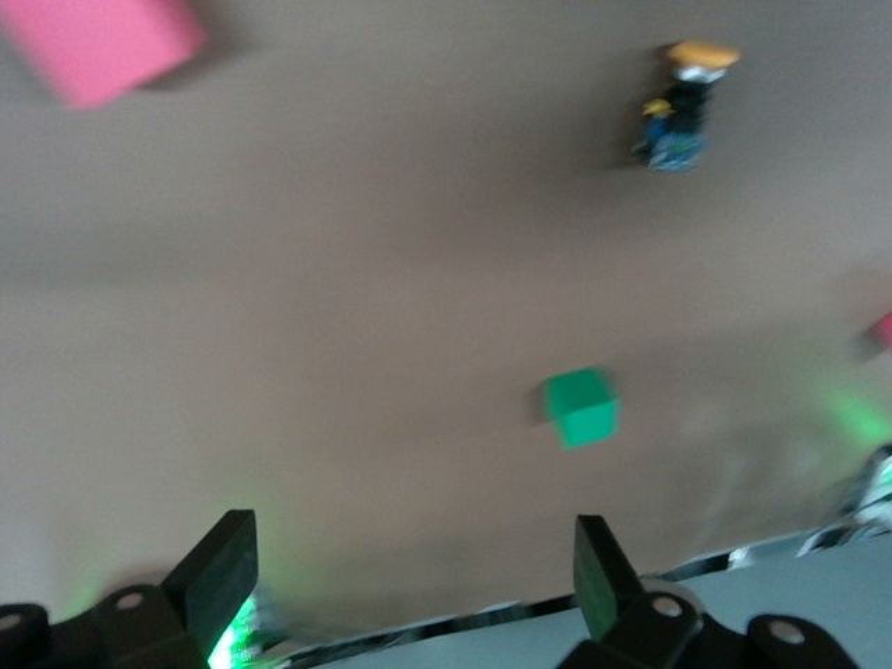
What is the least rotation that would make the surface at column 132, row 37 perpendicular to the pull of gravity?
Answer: 2°
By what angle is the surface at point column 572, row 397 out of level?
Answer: 89°
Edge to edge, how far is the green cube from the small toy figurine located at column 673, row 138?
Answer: 0.206 meters
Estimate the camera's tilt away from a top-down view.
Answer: 39°
